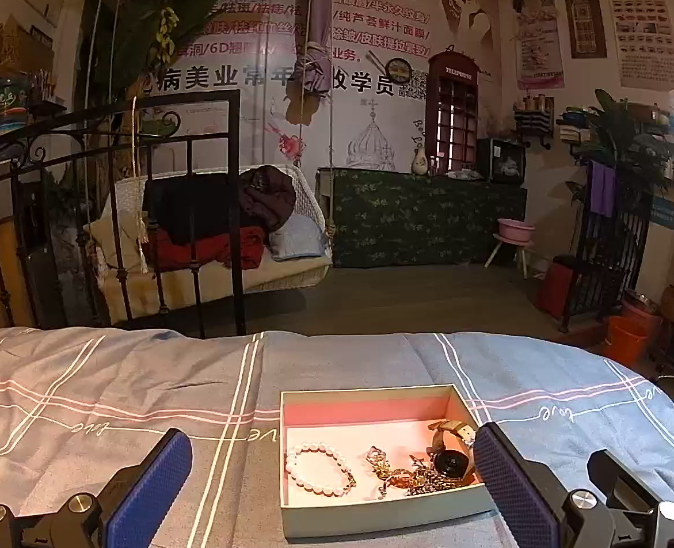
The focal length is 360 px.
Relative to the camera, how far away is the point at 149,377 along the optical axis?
1.469ft

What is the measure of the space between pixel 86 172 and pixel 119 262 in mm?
1456

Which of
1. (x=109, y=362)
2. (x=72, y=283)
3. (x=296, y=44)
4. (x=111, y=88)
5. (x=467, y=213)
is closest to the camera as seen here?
(x=109, y=362)

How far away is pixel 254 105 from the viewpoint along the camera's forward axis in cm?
243.5

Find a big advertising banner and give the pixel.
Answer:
(334, 26)

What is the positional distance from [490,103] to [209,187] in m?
2.90

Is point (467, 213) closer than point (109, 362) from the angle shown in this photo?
No

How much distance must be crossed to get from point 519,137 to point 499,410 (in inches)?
133.36

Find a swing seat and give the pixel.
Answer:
(160, 290)

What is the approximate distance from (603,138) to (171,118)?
121.68 inches

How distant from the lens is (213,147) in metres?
2.43

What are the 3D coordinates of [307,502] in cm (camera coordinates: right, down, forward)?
(-2.7, 20.2, 26.8)

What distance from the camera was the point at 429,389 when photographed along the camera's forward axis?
372 mm

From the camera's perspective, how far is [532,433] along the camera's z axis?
34.6 centimetres

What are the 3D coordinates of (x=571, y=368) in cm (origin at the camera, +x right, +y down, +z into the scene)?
(38.8, 14.0, 47.4)

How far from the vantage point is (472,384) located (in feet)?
1.48

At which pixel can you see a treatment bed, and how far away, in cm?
(46,400), 35.8 cm

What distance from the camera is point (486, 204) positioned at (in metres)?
2.87

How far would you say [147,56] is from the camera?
1.54 meters
